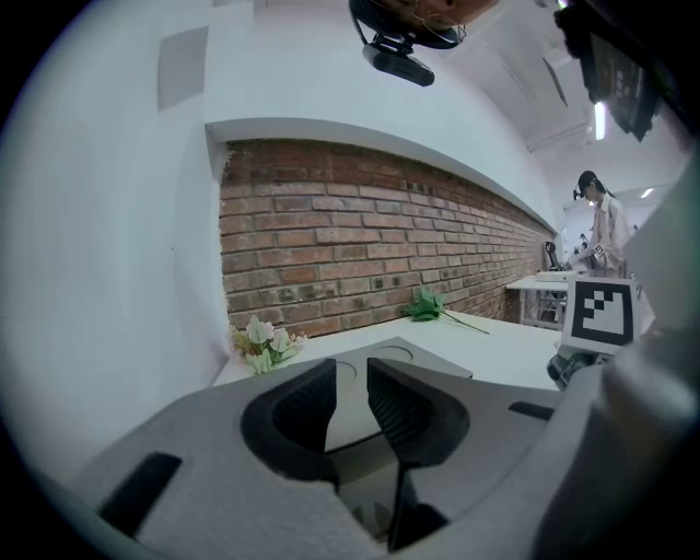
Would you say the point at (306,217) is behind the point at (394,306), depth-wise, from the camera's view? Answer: No
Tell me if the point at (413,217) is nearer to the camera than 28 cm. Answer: No
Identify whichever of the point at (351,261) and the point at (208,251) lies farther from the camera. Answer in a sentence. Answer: Measured from the camera, the farther of the point at (351,261) and the point at (208,251) is the point at (351,261).
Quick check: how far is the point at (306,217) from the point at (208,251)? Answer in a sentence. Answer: The distance from the point at (306,217) to the point at (208,251) is 31.1 cm.
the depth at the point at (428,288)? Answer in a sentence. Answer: From where the picture was taken, the point at (428,288) is about 68.6 cm away.
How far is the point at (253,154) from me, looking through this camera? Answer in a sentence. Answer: The estimated depth of the point at (253,154) from the camera is 43.9 cm.
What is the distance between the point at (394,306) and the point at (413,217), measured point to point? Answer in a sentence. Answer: Taking depth into account, the point at (394,306) and the point at (413,217) are 39.4 cm apart.
